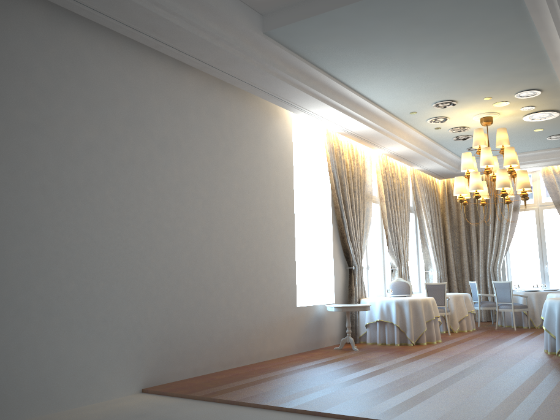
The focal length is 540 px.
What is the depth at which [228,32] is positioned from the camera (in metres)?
6.61

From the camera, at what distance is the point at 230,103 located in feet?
26.9

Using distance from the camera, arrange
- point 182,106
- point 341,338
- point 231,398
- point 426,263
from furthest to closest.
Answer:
1. point 426,263
2. point 341,338
3. point 182,106
4. point 231,398

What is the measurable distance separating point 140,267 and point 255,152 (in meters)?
2.98

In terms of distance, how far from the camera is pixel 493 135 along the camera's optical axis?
1207 cm

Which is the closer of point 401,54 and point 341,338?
point 401,54

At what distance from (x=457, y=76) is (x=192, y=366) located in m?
5.86

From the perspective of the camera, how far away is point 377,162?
12486 millimetres

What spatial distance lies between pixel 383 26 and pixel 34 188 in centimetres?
448

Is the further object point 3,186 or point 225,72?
point 225,72

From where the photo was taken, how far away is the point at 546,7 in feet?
20.3

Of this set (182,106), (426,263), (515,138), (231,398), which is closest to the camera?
(231,398)

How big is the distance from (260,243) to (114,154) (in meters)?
2.99

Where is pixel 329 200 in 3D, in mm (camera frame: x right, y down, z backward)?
(968, -182, -10666)

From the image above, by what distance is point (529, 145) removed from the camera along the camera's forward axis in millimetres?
13103

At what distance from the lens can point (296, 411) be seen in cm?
516

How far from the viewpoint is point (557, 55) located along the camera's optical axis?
764 centimetres

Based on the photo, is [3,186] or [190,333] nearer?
[3,186]

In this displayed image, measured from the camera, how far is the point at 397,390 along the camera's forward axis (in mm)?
5902

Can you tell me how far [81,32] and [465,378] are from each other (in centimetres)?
599

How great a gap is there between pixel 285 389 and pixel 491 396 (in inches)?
85.0

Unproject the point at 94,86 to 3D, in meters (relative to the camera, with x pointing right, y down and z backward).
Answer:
(-2.10, -1.40, -6.13)

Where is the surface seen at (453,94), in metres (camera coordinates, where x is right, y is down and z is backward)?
(2.99, -1.99, -9.31)
